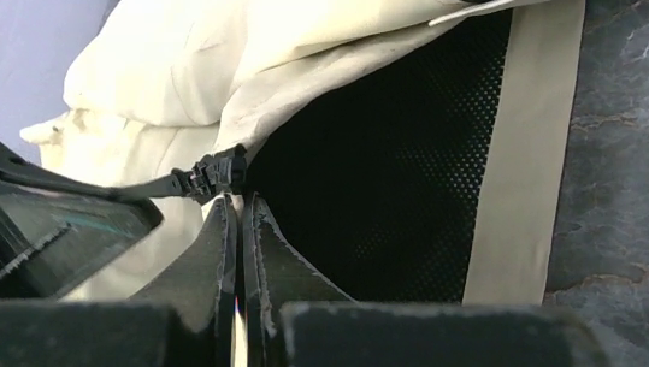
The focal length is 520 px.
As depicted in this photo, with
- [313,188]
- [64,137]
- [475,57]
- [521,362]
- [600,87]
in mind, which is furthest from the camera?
[64,137]

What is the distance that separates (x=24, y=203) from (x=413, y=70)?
0.17 meters

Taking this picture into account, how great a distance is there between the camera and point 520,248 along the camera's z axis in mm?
186

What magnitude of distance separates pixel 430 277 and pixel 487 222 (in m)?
0.03

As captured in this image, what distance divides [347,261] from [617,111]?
108 mm

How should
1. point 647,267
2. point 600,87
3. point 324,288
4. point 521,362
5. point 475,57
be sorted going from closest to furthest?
point 521,362 → point 324,288 → point 647,267 → point 600,87 → point 475,57

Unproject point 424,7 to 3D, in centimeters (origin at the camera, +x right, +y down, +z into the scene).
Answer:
(3.1, -5.5, 16.5)

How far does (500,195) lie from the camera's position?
0.19m

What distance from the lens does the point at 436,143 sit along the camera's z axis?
210 millimetres

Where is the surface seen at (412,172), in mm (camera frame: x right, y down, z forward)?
(34, -5, 212)

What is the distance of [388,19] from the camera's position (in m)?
0.17

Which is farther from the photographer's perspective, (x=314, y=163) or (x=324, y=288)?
(x=314, y=163)

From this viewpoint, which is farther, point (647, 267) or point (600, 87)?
point (600, 87)

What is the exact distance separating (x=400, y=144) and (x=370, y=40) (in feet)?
0.16

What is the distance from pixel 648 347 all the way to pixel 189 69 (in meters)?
0.27

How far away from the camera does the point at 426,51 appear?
219mm

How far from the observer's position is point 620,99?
0.18m

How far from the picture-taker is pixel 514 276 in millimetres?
185

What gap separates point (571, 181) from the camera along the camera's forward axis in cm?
18.4

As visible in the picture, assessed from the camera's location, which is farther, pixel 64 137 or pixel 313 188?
pixel 64 137

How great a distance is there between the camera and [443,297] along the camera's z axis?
0.20m

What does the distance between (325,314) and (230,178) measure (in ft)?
0.39

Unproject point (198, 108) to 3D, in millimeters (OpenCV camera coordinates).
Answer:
(-84, -49, 334)
